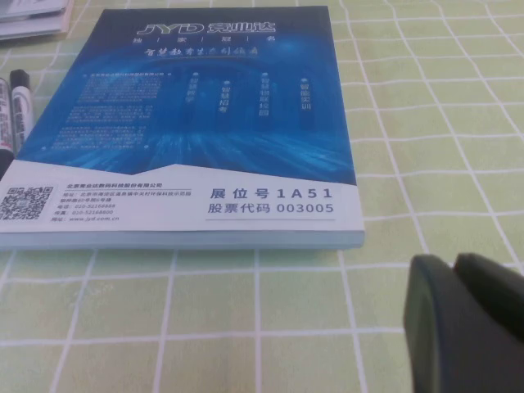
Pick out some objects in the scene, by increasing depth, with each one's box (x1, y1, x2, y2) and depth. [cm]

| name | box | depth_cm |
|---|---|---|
| blue book | [0, 7, 364, 249] | 32.1 |
| marker pen | [10, 70, 34, 156] | 39.7 |

